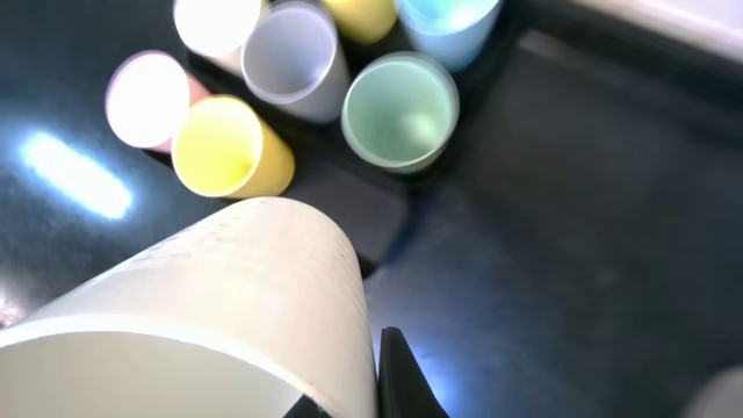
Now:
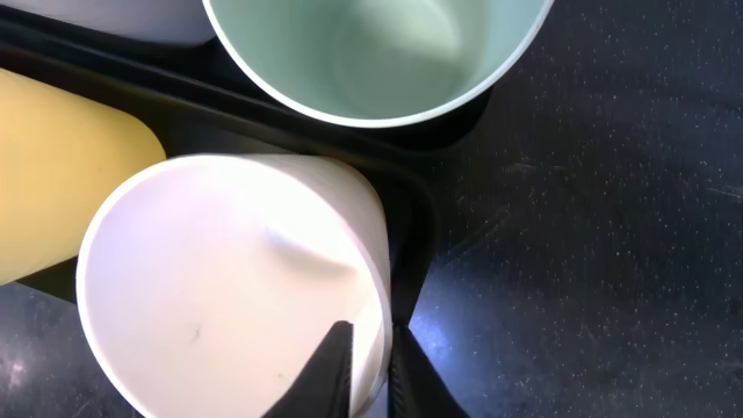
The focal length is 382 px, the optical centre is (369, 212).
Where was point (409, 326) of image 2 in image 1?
[387, 275]
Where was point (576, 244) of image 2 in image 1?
[477, 250]
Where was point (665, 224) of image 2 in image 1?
[522, 249]
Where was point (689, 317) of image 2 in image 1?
[528, 300]
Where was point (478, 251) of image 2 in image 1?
[429, 243]
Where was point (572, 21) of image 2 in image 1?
[491, 146]
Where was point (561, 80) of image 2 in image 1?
[482, 171]
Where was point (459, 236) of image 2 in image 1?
[421, 233]
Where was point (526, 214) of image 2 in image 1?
[455, 230]
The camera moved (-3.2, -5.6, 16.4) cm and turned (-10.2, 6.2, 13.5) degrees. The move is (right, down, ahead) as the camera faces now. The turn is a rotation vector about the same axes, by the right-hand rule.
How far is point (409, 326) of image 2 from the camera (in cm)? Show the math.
In image 1: (387, 275)
Lens distortion: small
With the camera's turn undone = (387, 275) rotated by (10.2, -6.2, -13.5) degrees = (352, 206)
Parallax in y = 206 − 326 = -120 px
Pixels from centre = 206 − 212 = -6 px
Depth = (focal length × move down − pixels from centre × move ahead) ÷ parallax = (382 × (-5.6) − (-6) × 16.4) ÷ (-120) = (-2139.2 − (-98.4)) ÷ (-120) = -2040.8 ÷ (-120) = 17.0 cm
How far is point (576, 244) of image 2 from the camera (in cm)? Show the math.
In image 1: (477, 250)
Lens distortion: small
With the camera's turn undone = (477, 250) rotated by (10.2, -6.2, -13.5) degrees = (432, 161)
Parallax in x = 432 − 576 = -144 px
Pixels from centre = 432 − 369 = 63 px
Depth = (focal length × move right − pixels from centre × move ahead) ÷ parallax = (382 × (-3.2) − 63 × 16.4) ÷ (-144) = (-1222.4 − 1033.2) ÷ (-144) = -2255.6 ÷ (-144) = 15.7 cm
